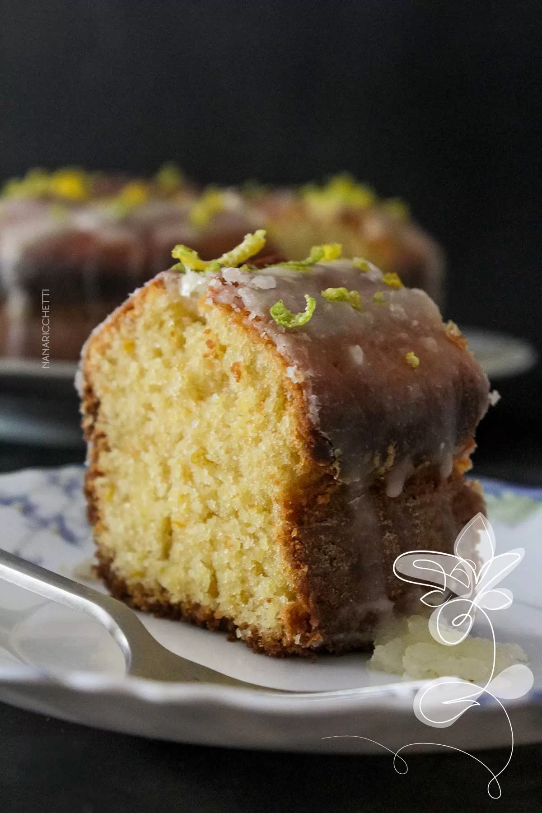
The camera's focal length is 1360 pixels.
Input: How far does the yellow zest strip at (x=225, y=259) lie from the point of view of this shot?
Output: 27.3 centimetres, roughly.
